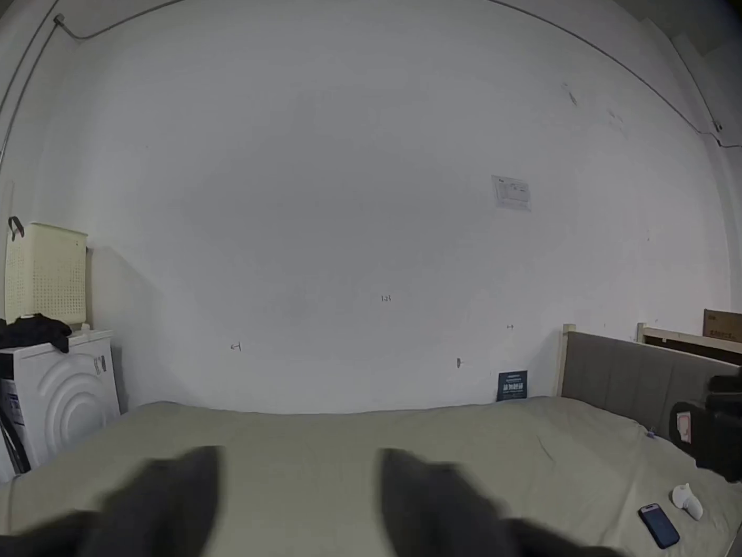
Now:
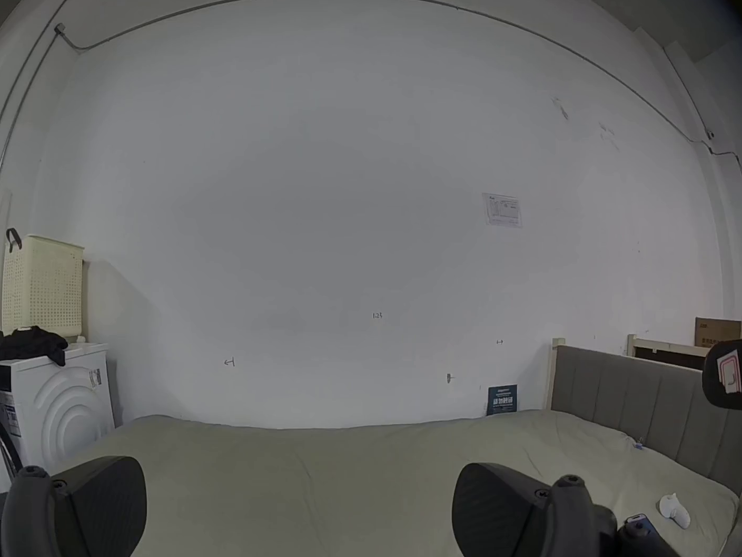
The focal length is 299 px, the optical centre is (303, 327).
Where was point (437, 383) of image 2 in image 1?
[446, 369]
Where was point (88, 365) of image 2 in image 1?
[92, 352]
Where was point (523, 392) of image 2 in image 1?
[533, 378]
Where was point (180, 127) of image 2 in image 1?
[184, 112]
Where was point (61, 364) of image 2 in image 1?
[64, 352]
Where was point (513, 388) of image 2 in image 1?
[523, 374]
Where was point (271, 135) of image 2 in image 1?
[276, 117]
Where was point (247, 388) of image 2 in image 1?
[254, 373]
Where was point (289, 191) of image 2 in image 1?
[295, 173]
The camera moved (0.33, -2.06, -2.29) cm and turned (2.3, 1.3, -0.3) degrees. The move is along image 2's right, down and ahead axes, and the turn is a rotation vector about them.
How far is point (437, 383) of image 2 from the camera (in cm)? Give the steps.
In image 1: (446, 369)
Lens distortion: too large to triangulate
Depth ~ 123.2 cm
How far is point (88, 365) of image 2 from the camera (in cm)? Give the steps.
In image 1: (92, 352)
Lens distortion: too large to triangulate
Depth ~ 105.4 cm
